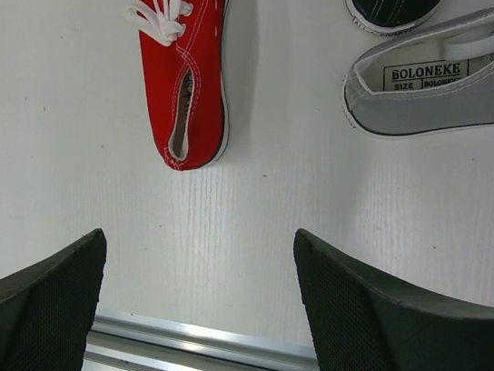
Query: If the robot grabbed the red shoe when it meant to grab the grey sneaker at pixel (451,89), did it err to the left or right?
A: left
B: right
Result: A: left
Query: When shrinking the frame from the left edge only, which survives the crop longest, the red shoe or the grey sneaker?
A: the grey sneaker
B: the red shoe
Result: A: the grey sneaker
